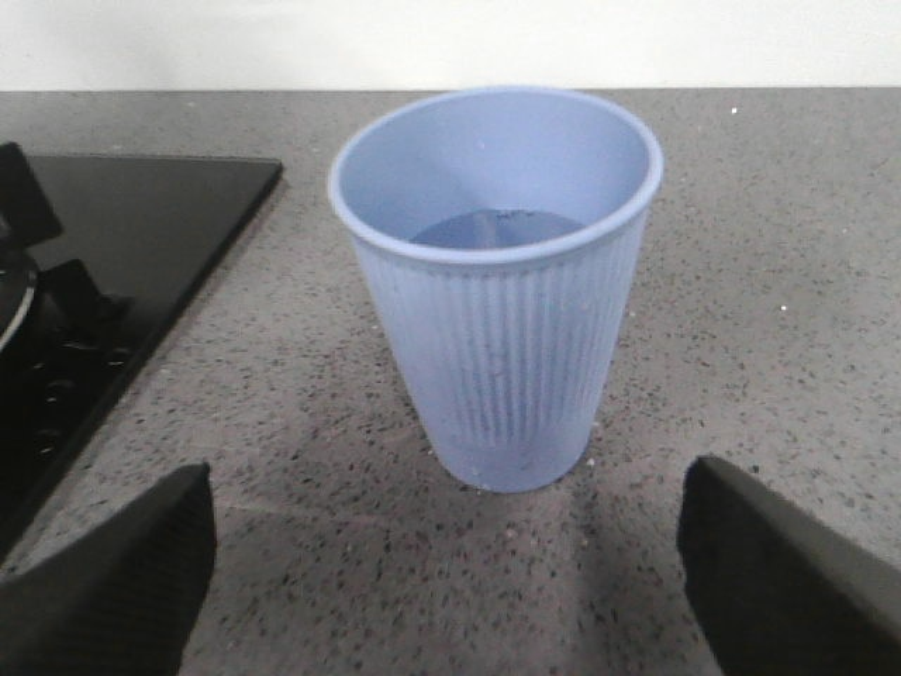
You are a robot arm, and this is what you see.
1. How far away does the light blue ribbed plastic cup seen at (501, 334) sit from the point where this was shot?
16 cm.
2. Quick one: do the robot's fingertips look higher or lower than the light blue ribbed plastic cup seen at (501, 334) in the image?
Lower.
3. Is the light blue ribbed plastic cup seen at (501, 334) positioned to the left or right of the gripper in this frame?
Right.
